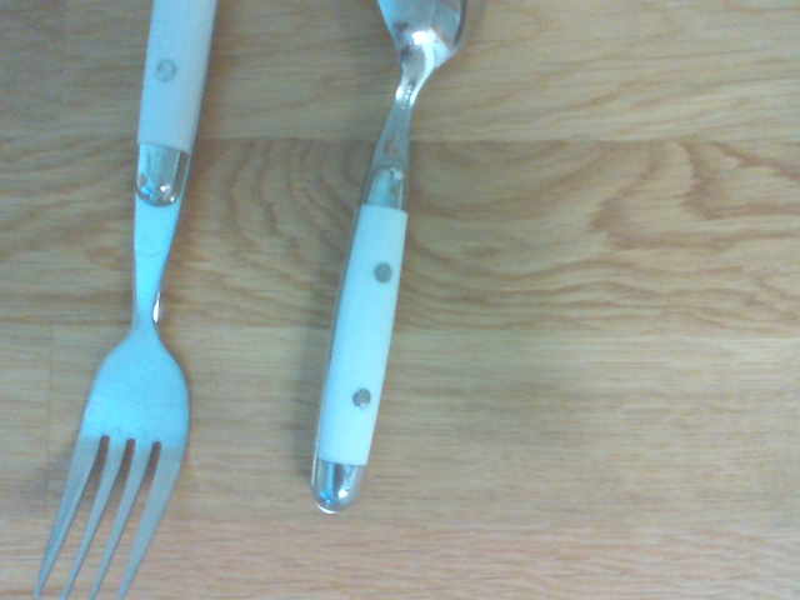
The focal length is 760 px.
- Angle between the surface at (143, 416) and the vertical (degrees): 85
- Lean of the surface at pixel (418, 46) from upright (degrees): 71
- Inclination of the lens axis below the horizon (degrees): 87
